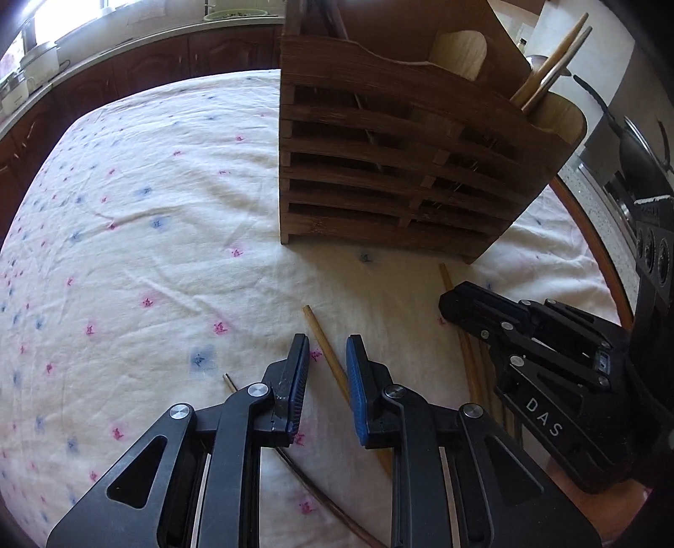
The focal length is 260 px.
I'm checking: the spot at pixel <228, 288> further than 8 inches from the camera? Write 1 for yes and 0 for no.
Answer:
0
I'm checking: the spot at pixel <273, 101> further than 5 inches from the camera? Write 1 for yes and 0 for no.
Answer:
1
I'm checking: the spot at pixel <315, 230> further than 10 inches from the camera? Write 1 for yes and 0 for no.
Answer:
0
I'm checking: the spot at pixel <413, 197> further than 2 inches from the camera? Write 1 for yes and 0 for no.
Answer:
1
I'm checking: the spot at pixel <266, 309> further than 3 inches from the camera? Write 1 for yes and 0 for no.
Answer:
1
